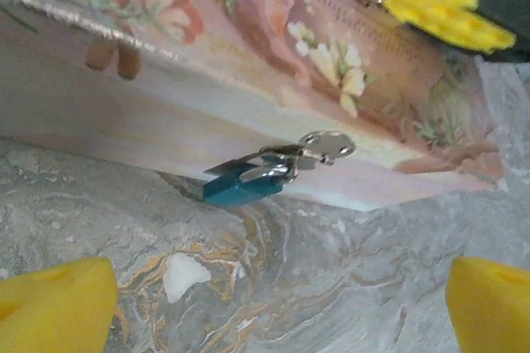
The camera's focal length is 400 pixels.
the on-screen vertical direction for getting the small teal-blue padlock seen at (240, 186) to the pink illustrated box seen at (250, 39) is up
In the image, the sideways direction away from the small teal-blue padlock seen at (240, 186) for the gripper is right.
